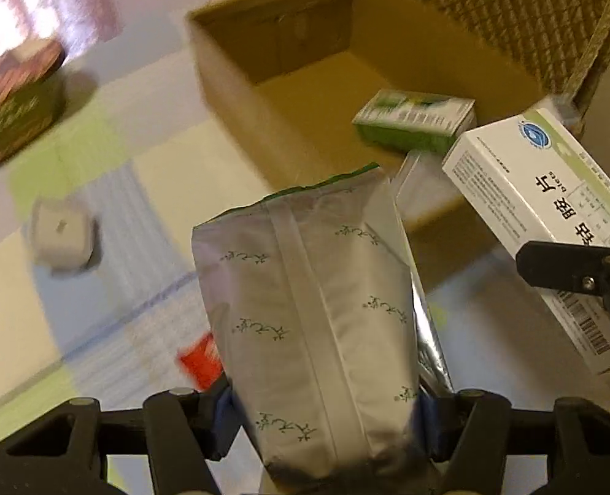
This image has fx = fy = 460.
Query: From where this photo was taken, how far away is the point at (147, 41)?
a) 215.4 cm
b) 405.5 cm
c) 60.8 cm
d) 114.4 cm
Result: c)
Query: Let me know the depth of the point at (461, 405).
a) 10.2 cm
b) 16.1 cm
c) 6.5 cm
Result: a)
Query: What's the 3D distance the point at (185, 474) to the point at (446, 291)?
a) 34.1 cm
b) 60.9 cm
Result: a)
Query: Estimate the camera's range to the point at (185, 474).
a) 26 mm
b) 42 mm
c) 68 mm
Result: c)
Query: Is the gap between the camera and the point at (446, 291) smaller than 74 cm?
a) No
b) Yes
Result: b)
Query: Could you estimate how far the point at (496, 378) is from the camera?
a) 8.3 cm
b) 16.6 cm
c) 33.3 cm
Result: c)
